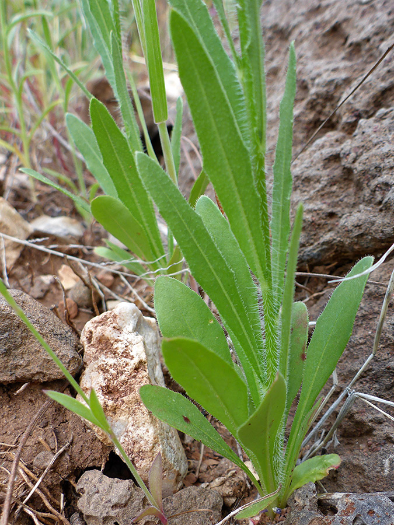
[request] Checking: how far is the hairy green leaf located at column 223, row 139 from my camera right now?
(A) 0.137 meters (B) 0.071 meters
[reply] A
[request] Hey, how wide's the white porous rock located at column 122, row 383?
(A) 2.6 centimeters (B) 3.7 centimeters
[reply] A
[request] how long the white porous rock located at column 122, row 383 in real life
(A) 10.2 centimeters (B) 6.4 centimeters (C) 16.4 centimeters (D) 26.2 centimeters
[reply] B
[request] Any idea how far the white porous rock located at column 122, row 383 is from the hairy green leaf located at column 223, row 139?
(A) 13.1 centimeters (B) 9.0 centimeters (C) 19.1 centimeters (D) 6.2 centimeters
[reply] B
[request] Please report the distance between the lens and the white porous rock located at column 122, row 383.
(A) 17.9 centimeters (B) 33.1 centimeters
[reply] A
